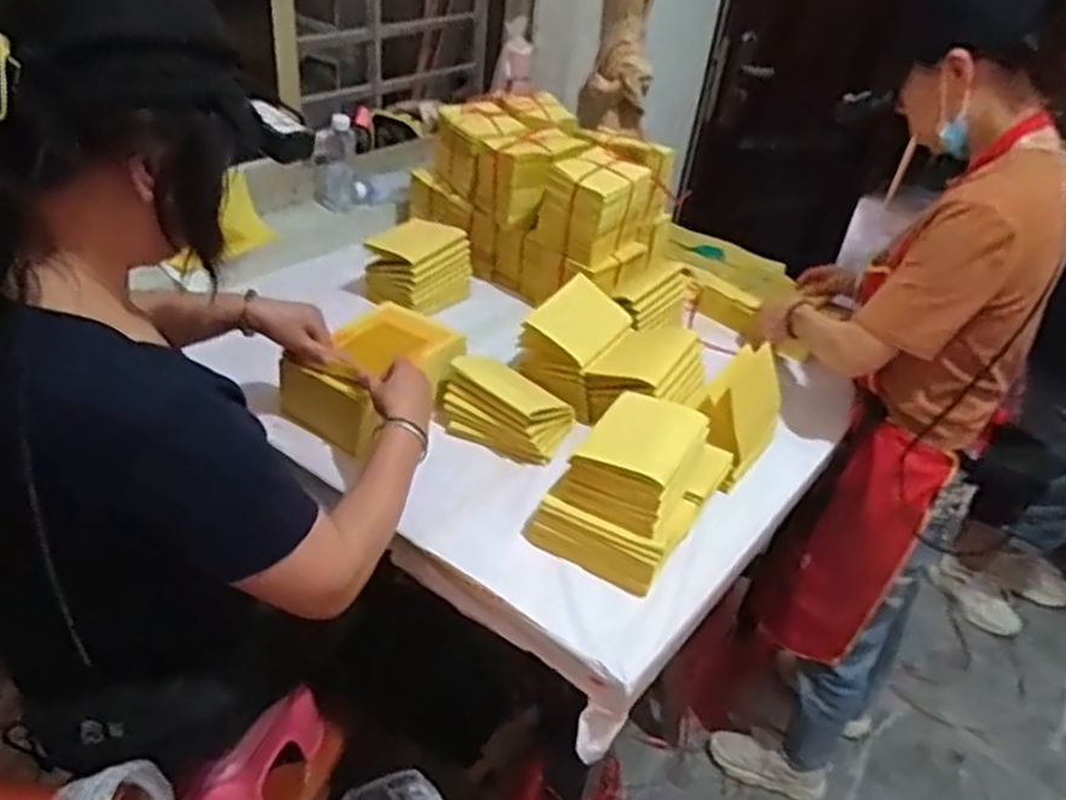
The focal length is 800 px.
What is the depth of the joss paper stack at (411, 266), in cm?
141.2
